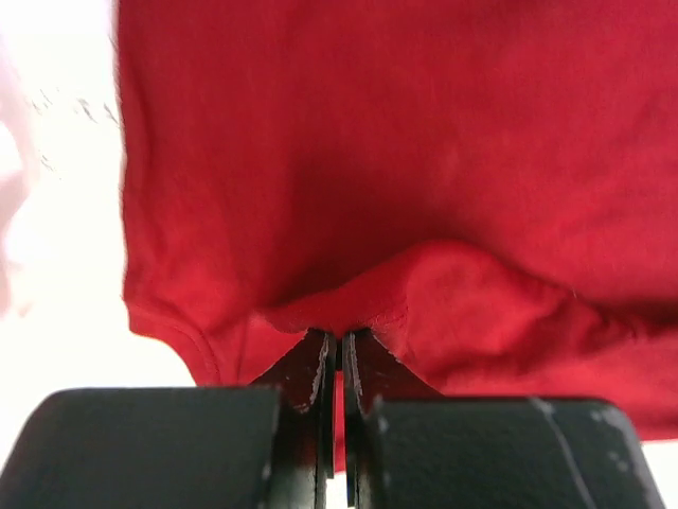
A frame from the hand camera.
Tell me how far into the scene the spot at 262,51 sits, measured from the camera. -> around 149 mm
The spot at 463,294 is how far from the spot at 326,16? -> around 135 mm
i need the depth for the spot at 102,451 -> around 31 mm
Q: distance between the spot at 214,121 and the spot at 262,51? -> around 33 mm
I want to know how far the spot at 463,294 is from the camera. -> around 203 mm
